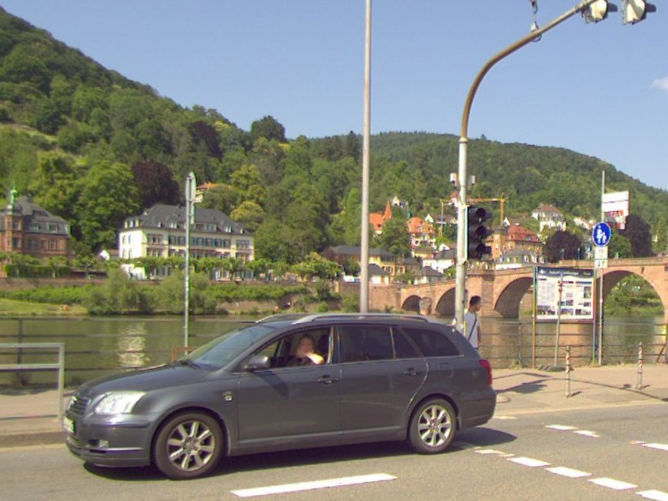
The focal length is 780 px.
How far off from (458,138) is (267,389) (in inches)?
272

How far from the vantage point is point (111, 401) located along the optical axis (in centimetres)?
725

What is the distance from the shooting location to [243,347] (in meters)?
7.81

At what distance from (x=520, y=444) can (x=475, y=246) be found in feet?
16.3

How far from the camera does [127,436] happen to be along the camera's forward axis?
7.09 m

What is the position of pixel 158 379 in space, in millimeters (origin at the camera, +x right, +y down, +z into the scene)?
(-1561, 1123, 7260)

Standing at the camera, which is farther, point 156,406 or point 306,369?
point 306,369

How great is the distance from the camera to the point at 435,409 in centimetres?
858

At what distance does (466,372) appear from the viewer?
8.69 metres

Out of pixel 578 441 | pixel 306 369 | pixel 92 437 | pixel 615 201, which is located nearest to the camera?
pixel 92 437

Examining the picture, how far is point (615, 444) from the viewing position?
8578 mm

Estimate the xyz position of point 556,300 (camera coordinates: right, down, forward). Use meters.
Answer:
(5.47, 1.16, 18.72)

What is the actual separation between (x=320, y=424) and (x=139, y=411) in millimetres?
1780

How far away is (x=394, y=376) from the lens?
327 inches

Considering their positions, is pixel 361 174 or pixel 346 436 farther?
pixel 361 174

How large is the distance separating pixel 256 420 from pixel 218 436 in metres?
0.41

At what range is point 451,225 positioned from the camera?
13.1m

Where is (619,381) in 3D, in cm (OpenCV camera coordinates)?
(571, 249, 1500)

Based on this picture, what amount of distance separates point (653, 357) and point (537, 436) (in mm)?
12613

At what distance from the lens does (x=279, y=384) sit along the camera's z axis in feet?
25.4

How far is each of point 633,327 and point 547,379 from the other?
21.0 ft

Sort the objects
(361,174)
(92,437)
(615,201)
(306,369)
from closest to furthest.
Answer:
(92,437)
(306,369)
(361,174)
(615,201)

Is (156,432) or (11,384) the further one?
(11,384)
